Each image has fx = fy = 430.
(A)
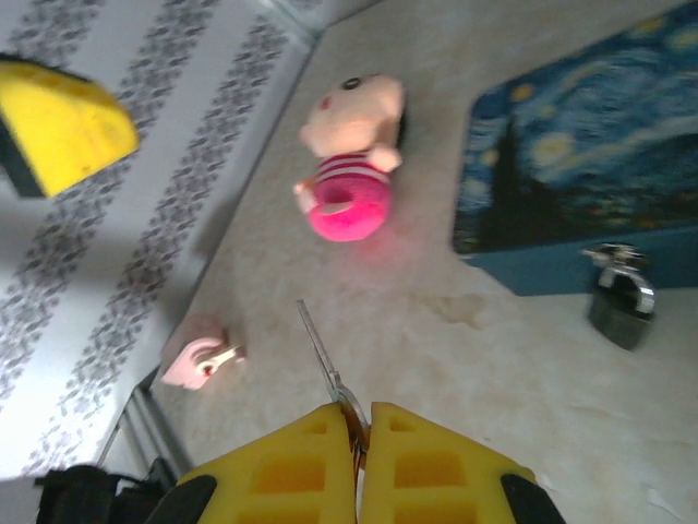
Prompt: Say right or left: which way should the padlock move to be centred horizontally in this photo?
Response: left

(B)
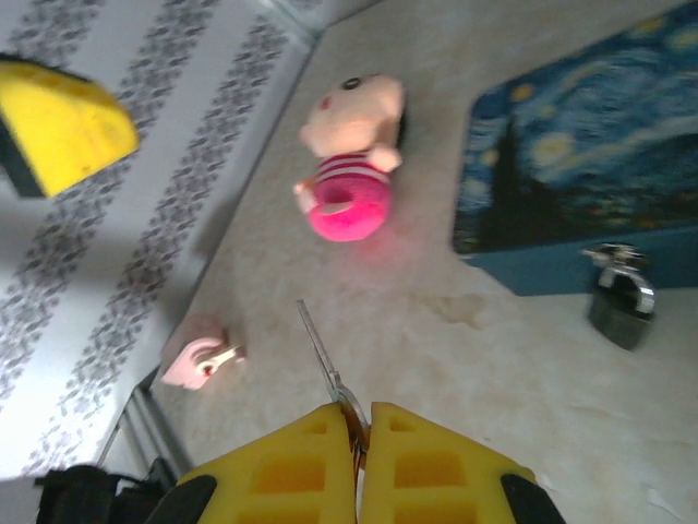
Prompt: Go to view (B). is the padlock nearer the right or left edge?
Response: right

